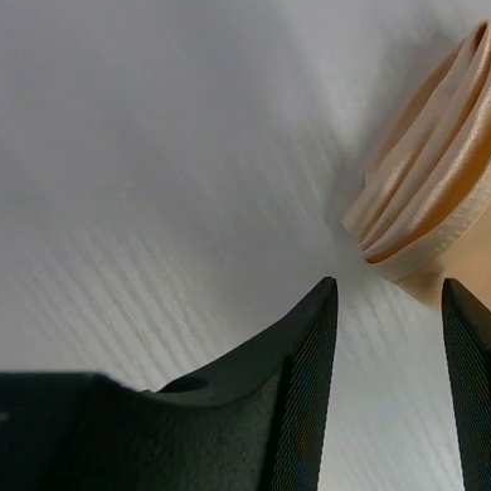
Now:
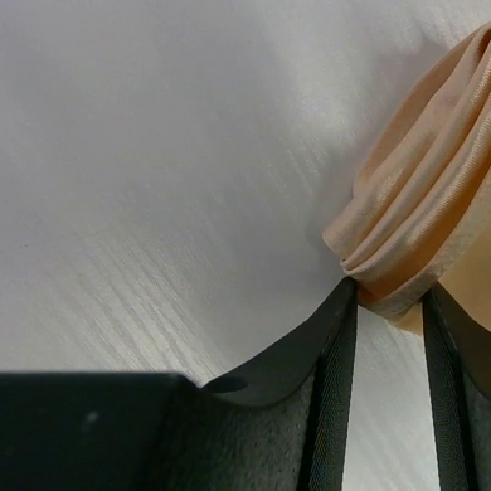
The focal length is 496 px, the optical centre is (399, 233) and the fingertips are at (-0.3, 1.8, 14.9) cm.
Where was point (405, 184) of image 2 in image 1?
[412, 167]
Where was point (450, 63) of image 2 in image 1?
[456, 56]
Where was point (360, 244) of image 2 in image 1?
[374, 225]
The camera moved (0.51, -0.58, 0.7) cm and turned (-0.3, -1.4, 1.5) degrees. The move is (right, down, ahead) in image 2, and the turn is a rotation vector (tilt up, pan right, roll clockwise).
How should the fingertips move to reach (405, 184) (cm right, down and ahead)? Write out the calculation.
In image 1: (412, 167)
Lens distortion: small
With the camera's turn undone = (412, 167) rotated by (0.3, 1.4, -1.5) degrees = (422, 164)
Parallax in y = 164 - 184 = -20 px
Pixels from centre = 164 - 233 = -69 px
Depth = (focal length × move down - pixels from centre × move ahead) / parallax = (496 × (-0.58) - (-69) × 0.7) / (-20) = (-287.68 - (-48.3)) / (-20) = -239.38 / (-20) = 12.0 cm
Right of the camera = (x - centre x) × depth / focal length = (405 - 399) × 12.0 / 496 = 0.1 cm
Down from the camera = (y - centre y) × depth / focal length = (184 - 233) × 12.0 / 496 = -1.2 cm
From the fingertips = (right, down, depth) - fingertips = (0.1, -1.2, 12.0) - (-0.3, 1.8, 14.9) = (0.4, -3.0, -2.9) cm
Between the fingers? no
